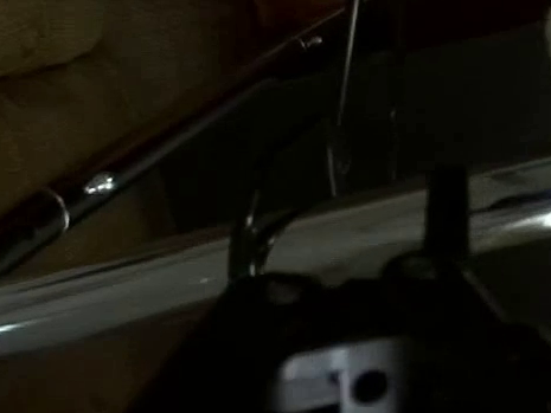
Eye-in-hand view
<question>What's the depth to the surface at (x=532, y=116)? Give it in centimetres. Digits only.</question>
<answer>59.0</answer>
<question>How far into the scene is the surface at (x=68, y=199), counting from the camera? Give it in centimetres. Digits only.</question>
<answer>38.2</answer>
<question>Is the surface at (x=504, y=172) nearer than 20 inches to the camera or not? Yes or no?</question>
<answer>yes</answer>
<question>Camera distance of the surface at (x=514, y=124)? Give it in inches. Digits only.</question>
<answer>23.5</answer>
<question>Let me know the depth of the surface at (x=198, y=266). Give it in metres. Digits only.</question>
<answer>0.226</answer>
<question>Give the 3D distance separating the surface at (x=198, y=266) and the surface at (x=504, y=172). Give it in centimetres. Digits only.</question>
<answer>8.0</answer>
